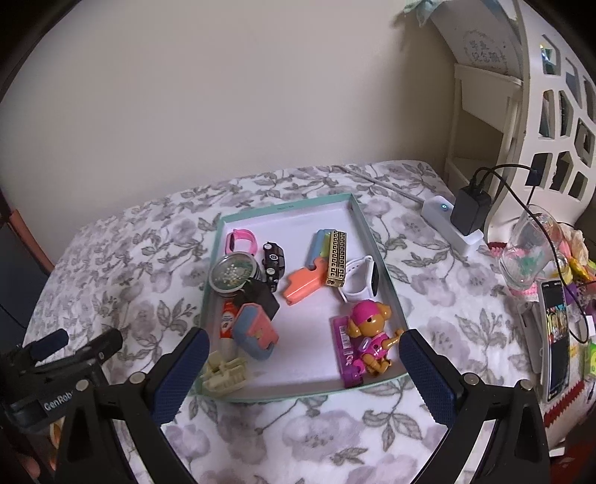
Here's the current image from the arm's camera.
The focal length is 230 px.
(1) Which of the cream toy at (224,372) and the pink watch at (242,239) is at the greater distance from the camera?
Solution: The pink watch is further away.
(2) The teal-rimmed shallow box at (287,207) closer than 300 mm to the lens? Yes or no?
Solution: No
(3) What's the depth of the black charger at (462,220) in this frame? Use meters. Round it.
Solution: About 0.27 m.
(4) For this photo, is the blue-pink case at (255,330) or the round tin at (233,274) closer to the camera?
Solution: The blue-pink case, it seems.
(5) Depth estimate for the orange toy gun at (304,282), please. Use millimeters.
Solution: That's 277 mm.
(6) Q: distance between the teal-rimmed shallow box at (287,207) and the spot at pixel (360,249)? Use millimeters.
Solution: I'd say 145 mm.
